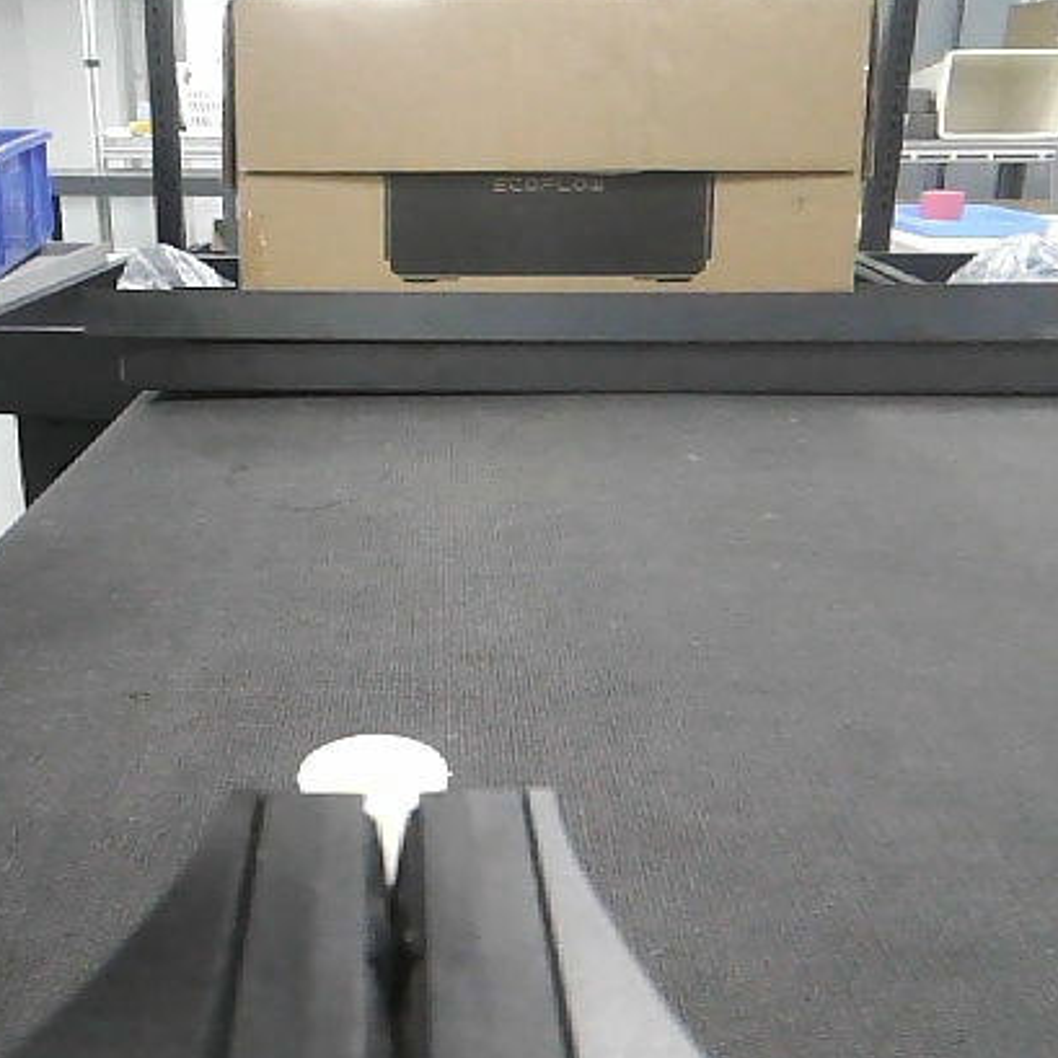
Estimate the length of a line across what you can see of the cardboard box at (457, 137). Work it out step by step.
Actual size: about 48.4 cm
Edge pixels: (236, 137), (862, 137)
Size in the image = 862 - 236 = 626 px
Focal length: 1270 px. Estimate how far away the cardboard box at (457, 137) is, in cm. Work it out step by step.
Depth = focal length * actual size / size in the image = 1270 * 48.4 / 626 = 98.2 cm
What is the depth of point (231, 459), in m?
0.812
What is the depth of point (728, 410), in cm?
88.0
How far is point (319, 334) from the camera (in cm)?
93.6
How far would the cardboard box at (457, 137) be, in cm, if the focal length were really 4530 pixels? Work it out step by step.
Depth = focal length * actual size / size in the image = 4530 * 48.4 / 626 = 350.2 cm
